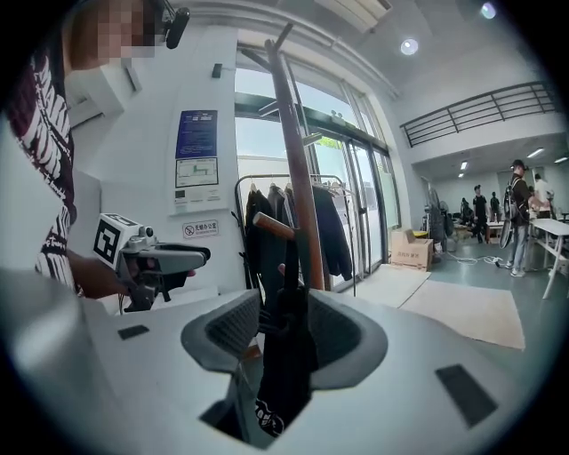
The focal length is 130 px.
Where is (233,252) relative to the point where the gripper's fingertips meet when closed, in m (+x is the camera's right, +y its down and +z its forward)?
(-0.352, 0.138, 0.792)

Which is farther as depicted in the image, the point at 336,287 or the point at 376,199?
the point at 376,199

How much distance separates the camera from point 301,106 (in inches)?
58.81

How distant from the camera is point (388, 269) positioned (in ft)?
6.74

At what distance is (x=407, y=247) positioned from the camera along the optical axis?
1889mm

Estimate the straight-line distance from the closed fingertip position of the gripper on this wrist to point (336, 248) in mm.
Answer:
856

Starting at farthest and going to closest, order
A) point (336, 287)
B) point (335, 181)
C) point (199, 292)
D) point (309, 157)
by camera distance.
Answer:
point (336, 287), point (309, 157), point (335, 181), point (199, 292)

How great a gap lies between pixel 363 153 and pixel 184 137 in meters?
2.77

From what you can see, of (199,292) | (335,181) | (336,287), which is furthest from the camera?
(336,287)

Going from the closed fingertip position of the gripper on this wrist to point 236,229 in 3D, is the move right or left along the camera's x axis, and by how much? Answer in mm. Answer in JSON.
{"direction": "left", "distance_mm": 333}

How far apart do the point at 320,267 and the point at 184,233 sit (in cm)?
93.7

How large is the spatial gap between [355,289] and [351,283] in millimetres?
480

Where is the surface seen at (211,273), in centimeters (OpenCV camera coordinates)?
(-51.0, 33.1, 83.8)

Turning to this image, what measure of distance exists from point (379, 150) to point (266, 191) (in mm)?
3118

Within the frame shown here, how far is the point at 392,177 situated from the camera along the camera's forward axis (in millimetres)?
2684

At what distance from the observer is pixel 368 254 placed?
2025mm

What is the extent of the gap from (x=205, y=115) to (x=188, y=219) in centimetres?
84.5

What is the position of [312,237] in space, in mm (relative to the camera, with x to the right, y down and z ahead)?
(44, 19, 206)

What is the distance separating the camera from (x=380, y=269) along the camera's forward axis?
214.0 centimetres

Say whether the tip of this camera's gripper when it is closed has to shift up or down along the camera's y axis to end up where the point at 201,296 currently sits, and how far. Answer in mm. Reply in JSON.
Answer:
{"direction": "down", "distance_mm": 399}

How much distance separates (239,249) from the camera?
36.01 inches

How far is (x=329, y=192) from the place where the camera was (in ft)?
3.08

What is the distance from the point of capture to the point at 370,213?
2144mm

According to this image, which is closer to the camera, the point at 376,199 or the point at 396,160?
the point at 376,199

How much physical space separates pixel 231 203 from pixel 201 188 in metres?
0.23

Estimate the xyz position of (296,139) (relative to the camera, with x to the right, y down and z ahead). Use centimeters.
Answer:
(2.1, -14.9, 20.9)

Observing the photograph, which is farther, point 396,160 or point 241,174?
point 396,160
